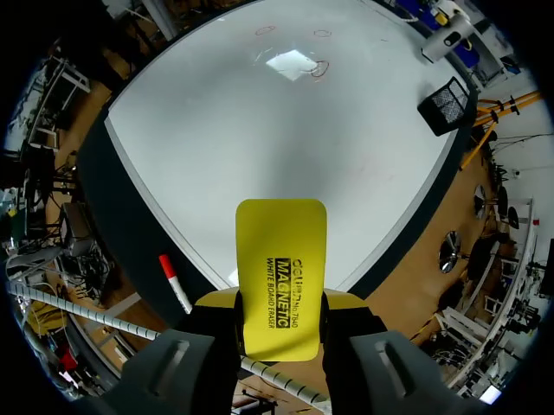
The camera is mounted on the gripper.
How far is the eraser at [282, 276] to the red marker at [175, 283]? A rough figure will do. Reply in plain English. My estimate is 23 centimetres.
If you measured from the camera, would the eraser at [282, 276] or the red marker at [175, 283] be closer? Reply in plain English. Pretty sure it's the eraser.
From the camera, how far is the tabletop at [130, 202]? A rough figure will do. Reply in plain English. It's 23 centimetres away.
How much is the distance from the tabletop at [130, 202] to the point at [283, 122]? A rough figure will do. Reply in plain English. approx 28 centimetres
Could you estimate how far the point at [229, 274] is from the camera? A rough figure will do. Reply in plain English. About 23 centimetres.
